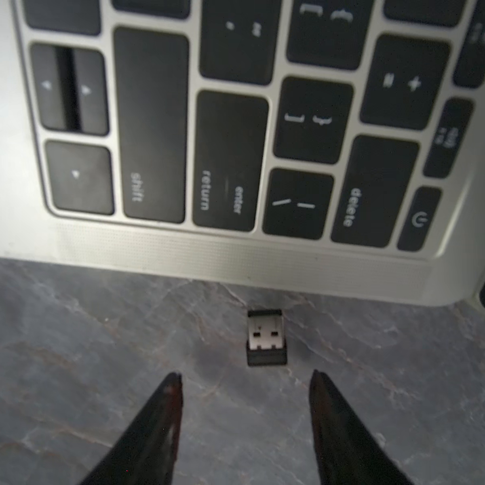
Do you know how far the fingertips are from the laptop? Tell me briefly.

Looks like 7.8 centimetres.

